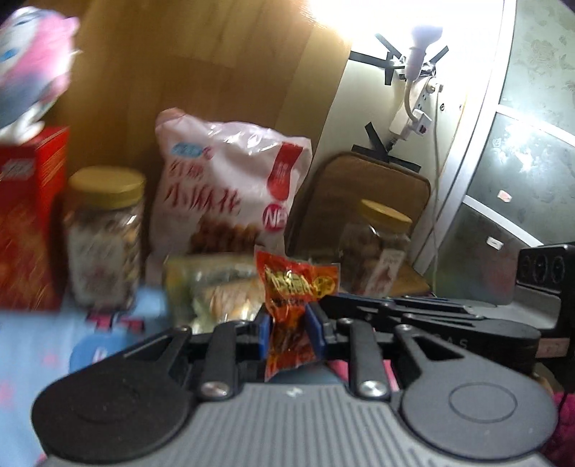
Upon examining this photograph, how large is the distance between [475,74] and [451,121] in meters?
0.19

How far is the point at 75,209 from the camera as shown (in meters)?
0.20

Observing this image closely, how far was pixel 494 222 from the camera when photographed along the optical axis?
0.52 metres

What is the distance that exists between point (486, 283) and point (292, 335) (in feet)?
2.06

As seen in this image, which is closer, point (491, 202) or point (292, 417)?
point (292, 417)

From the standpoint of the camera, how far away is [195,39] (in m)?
0.25

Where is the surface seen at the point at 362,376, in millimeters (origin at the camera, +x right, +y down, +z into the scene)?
(18, 33, 62)

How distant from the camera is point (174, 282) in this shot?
24.2 cm

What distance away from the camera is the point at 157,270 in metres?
0.33

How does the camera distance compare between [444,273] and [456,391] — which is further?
[444,273]

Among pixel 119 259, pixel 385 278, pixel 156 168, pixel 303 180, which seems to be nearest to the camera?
pixel 119 259

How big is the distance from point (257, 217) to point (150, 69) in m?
0.26

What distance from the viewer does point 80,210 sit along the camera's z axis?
0.21 m

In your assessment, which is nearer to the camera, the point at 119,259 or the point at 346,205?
the point at 119,259

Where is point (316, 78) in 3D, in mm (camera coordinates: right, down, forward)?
(35, -262, 359)

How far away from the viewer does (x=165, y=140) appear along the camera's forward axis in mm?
284

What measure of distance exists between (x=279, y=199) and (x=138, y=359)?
326mm

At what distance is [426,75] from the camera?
38.5 centimetres

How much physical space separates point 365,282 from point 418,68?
14.24 inches

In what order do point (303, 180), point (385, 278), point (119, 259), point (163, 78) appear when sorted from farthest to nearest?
point (303, 180), point (385, 278), point (163, 78), point (119, 259)

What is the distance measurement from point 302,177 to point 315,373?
11.37 inches

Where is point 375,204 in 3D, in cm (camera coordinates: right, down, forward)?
(13.5, -6.9, 42.7)

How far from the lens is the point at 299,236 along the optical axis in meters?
0.50
